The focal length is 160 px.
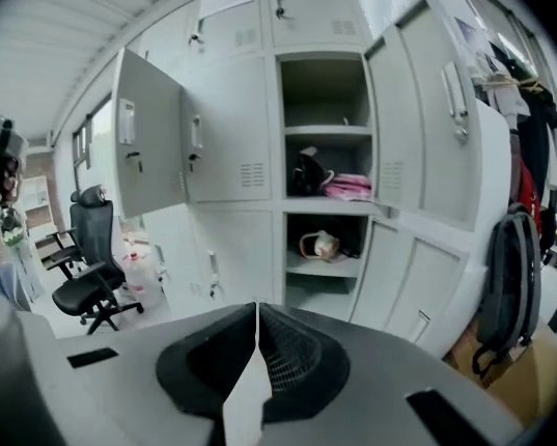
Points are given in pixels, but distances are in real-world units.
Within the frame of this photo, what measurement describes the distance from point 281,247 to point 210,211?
0.843 feet

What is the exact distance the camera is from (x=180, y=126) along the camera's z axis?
408 mm

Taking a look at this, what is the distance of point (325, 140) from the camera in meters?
0.520

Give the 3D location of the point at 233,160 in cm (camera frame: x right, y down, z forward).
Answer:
(-12.4, -18.2, 42.1)

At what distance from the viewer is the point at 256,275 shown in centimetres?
51.0

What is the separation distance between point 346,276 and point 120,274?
4.826 feet

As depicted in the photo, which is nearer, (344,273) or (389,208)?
(389,208)

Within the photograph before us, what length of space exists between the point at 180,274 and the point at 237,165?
0.519 metres

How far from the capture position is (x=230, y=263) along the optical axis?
516mm

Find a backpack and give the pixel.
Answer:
(502, 277)

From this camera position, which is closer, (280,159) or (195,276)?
(280,159)

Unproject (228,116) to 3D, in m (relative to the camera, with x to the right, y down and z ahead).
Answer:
(-0.135, -0.308, 0.389)

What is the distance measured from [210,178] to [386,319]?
2.231 feet

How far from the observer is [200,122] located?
0.402 meters

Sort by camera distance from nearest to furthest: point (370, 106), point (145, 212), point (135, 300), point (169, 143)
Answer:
point (145, 212) → point (370, 106) → point (169, 143) → point (135, 300)

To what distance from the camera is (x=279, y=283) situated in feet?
1.652

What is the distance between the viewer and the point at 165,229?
1.749ft

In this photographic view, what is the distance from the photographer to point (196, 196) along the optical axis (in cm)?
46.8
